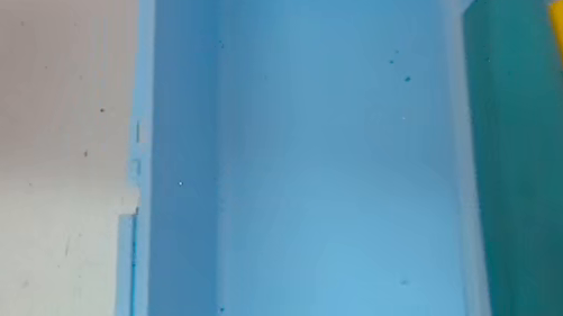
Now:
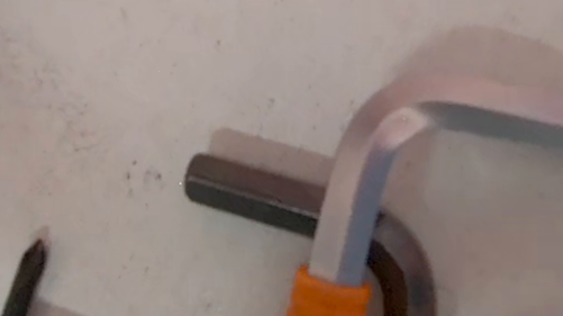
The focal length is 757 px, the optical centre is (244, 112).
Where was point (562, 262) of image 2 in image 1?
out of view
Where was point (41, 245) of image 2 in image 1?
out of view
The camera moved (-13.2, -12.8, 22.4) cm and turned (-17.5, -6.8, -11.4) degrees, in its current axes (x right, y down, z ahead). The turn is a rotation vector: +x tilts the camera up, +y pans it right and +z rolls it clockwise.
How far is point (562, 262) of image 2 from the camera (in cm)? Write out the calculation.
In image 1: out of view, so can't triangulate
Depth ≈ 11.5 cm
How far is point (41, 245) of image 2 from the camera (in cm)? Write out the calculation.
In image 1: out of view, so can't triangulate
Depth ≈ 14.3 cm
